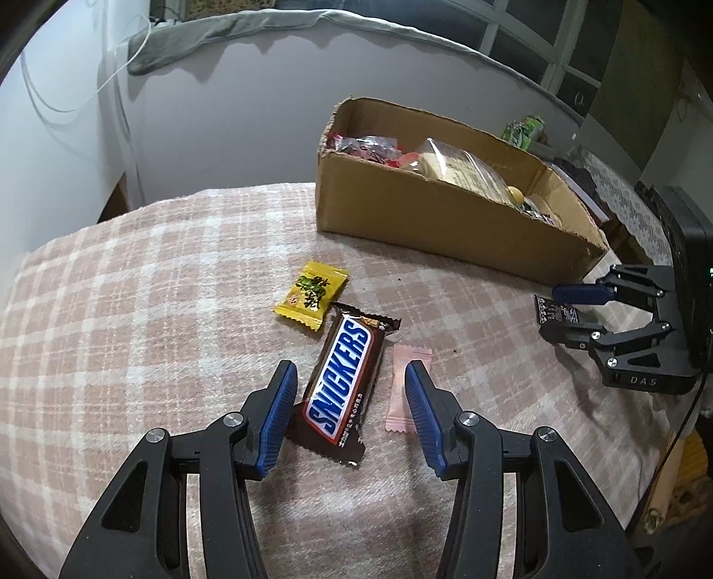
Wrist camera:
The camera's distance to the spot at (370, 67) comes out to 45.6 cm.
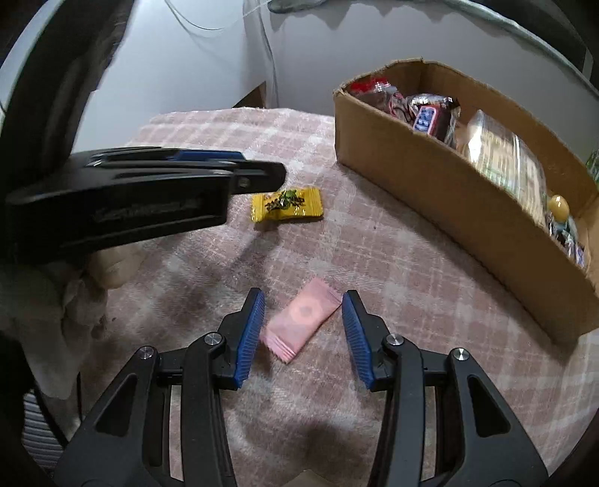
The camera's distance to the spot at (481, 334) comes out to 9.9 cm.
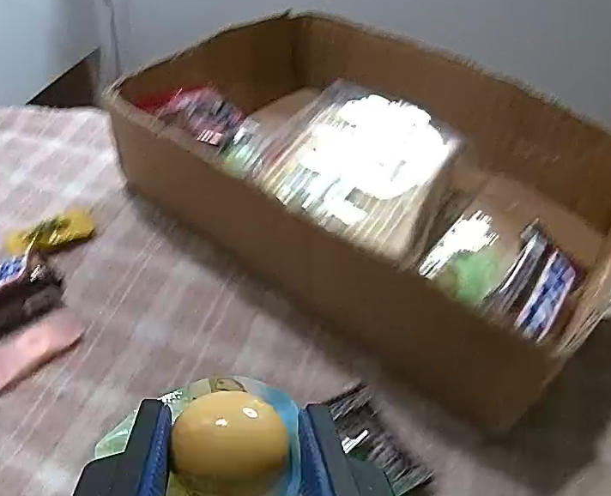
The camera's distance to the spot at (289, 242) comes out to 21.0 cm.
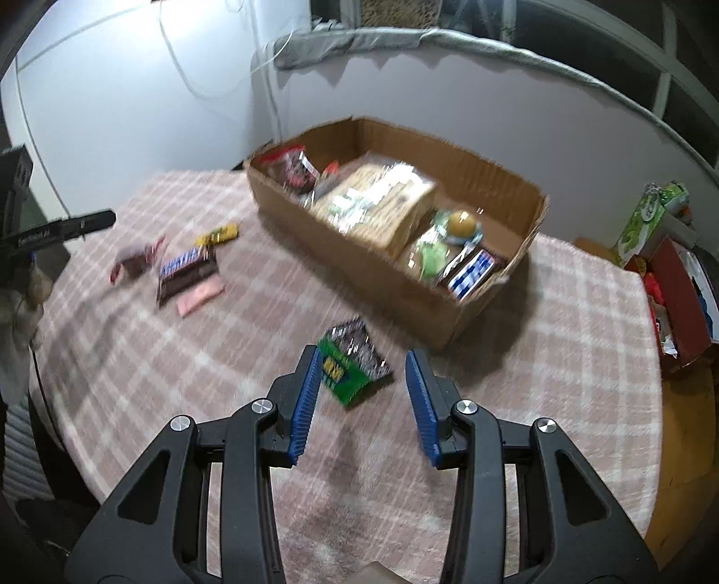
The camera's distance to the spot at (241, 315) comes out to 20.8 cm.
